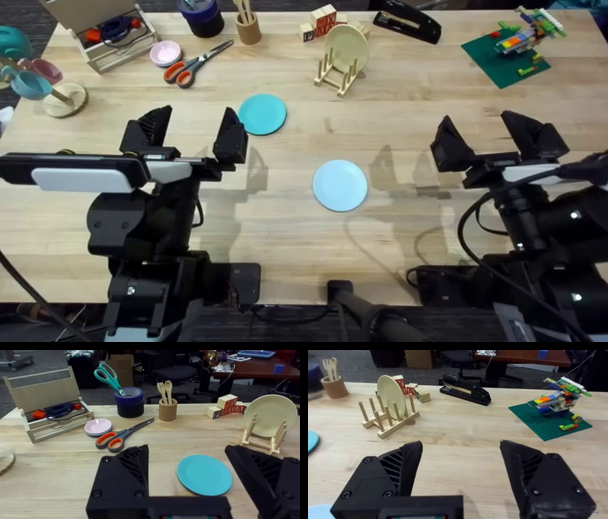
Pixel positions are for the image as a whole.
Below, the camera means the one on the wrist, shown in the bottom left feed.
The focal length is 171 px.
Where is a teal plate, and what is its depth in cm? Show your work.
Pixel: (204, 474)
Edge pixels: (176, 475), (231, 475)
Apparent span = 231 - 176 = 55 px
Actual span ≈ 11.6 cm
Distance from the camera = focal length * actual span / apparent span = 171 * 11.6 / 55 = 36.1 cm
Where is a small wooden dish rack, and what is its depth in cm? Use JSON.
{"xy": [274, 444], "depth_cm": 43.7}
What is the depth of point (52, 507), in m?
0.321
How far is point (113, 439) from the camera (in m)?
0.467
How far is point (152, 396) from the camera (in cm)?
261.0
